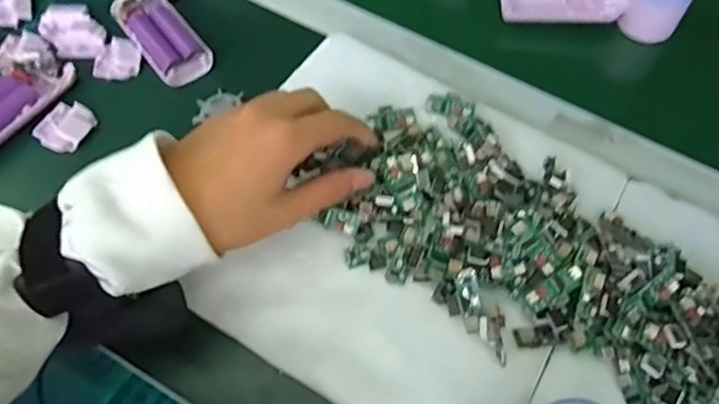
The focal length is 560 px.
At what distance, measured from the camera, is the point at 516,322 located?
1.160ft

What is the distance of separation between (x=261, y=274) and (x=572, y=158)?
0.806 ft

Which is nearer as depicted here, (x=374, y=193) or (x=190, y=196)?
(x=190, y=196)

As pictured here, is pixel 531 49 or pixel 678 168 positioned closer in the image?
pixel 678 168

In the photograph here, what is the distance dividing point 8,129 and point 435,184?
31.6 cm

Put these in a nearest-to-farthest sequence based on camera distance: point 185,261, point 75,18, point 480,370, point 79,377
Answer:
point 185,261 < point 480,370 < point 75,18 < point 79,377

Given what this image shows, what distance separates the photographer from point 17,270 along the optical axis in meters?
0.295

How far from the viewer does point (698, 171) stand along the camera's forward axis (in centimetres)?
40.8

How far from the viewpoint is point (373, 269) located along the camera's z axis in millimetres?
375

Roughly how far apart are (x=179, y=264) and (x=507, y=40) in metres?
0.370

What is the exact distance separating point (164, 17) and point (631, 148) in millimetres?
404

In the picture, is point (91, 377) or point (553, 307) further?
point (91, 377)

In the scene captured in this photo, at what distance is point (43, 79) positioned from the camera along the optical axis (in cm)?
45.6

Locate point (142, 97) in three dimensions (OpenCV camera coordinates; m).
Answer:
(-0.175, -0.087, 0.472)

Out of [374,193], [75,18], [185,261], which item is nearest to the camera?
[185,261]

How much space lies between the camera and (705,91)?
1.995 ft

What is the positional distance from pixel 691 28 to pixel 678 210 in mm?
410

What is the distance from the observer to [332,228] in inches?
15.05

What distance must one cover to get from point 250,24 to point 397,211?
234 millimetres

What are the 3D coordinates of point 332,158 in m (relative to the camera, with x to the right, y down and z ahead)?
(-0.017, -0.031, 0.397)

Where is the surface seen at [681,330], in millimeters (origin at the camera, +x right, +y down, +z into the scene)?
(191, 76, 318)

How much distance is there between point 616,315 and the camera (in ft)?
1.090

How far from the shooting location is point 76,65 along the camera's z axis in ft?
1.526
